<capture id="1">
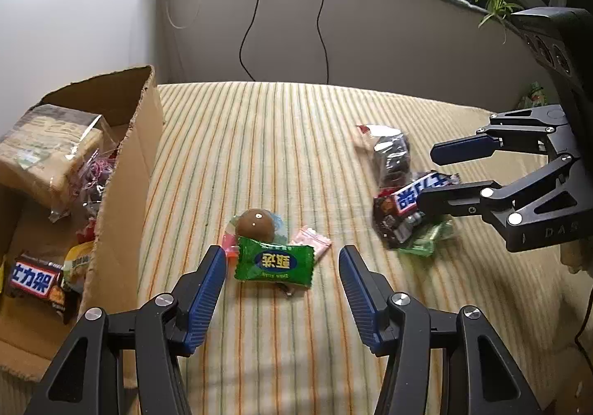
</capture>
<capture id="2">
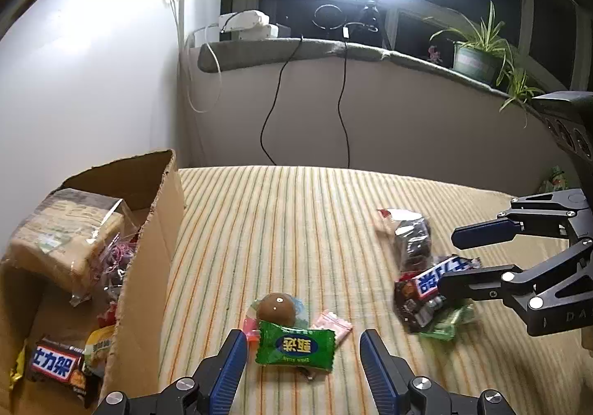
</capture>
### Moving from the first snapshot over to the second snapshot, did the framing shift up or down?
up

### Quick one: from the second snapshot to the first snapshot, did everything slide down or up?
up

